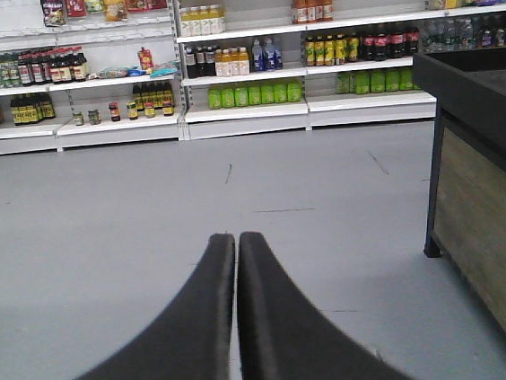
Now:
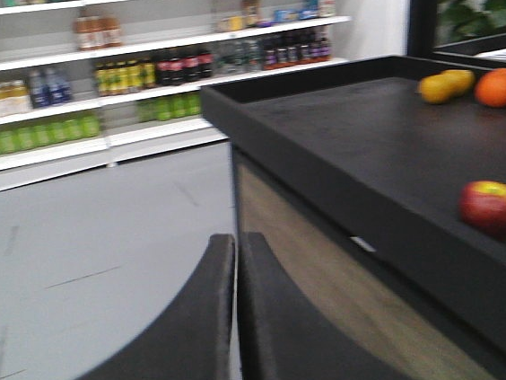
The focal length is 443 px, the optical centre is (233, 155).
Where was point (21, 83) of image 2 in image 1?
[244, 49]
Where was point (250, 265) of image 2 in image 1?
on the gripper
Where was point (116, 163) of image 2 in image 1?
[312, 128]
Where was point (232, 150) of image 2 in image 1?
[440, 114]
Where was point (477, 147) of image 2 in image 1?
out of view
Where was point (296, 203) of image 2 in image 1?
[503, 160]
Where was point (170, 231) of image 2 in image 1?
[358, 190]
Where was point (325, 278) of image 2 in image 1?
out of view
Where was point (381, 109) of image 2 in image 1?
out of view
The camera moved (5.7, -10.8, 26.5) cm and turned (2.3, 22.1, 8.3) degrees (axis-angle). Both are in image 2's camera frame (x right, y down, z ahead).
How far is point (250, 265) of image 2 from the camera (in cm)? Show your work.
In image 1: it moves with the camera, so can't triangulate
Depth ≈ 9.6 cm
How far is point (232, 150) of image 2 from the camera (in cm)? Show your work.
In image 1: (440, 114)
Lens distortion: small
Without the rotation = (440, 114) rotated by (-2.3, -22.1, -8.3) degrees = (250, 120)
Disparity in y = 120 − 150 = -30 px
Pixels from centre = 120 − 155 = -35 px
Depth = (focal length × move down − pixels from centre × move ahead) ÷ disparity = (443 × (-10.8) − (-35) × 26.5) ÷ (-30) = (-4784.4 − (-927.5)) ÷ (-30) = -3856.9 ÷ (-30) = 128.6 cm
